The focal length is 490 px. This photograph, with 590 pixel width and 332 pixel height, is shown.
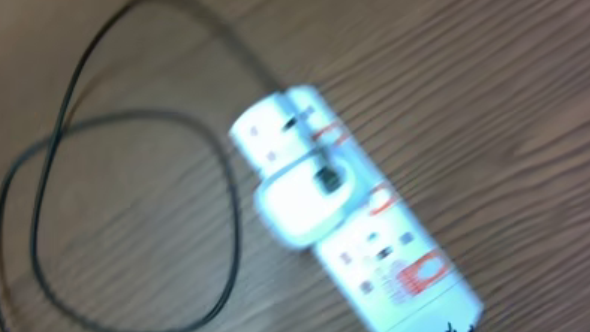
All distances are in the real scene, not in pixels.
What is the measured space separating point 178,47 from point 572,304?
1.106ft

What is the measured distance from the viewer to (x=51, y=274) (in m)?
0.356

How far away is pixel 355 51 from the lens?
15.24 inches

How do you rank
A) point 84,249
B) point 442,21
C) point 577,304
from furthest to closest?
point 442,21
point 84,249
point 577,304

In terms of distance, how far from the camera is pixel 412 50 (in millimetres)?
385

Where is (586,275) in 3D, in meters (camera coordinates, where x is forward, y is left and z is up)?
(0.341, -0.186, -0.072)

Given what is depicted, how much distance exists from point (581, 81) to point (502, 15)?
0.235ft

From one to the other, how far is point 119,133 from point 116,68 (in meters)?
0.059

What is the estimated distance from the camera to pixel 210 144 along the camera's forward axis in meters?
0.375

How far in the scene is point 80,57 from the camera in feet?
1.312

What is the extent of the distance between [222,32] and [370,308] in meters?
0.242

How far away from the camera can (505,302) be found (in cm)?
33.9

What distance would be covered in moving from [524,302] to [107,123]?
331 mm

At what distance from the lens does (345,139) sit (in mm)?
349

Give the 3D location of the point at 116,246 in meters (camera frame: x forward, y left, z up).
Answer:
(0.359, 0.139, -0.062)

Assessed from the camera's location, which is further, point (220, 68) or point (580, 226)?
point (220, 68)

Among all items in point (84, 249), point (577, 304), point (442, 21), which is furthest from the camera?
point (442, 21)

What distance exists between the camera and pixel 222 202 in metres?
0.363

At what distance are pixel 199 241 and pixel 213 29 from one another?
0.572 feet

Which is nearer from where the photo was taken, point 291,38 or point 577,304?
point 577,304

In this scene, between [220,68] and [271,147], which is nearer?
[271,147]

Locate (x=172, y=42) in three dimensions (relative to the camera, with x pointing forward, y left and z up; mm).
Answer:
(398, 102, 103)

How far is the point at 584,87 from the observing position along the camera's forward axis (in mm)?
371
